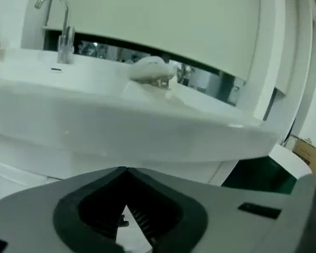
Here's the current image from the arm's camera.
[request] What's the depth to the spot at 54,134? Reply in plain English.
[reply] 79 mm or so.
[request] Could you estimate how far the white sink cabinet at pixel 64,106 is from the camera? Reply in plain English.
[reply] Approximately 74 mm.
[request] I want to know how far the spot at 61,106 is from the camera. Reply in plain English.
[reply] 72 mm.
[request] I'm wondering how far the white sink cabinet at pixel 64,106 is from the spot at 54,134. Reply in plain English.
[reply] About 27 mm, straight-line.
[request] Can you tell if the spot at 177,167 is closer to the camera than the spot at 69,28? Reply YES or NO.
[reply] YES
[request] the depth at the spot at 149,150? Reply in plain English.
[reply] Roughly 112 mm from the viewpoint.
[request] how far away is the spot at 226,101 from the camera in this shot
Reply in plain English.
[reply] It's about 1408 mm away.
[request] From where this photo was taken, how far away is the spot at 18,142? Reply in plain English.
[reply] Approximately 98 mm.
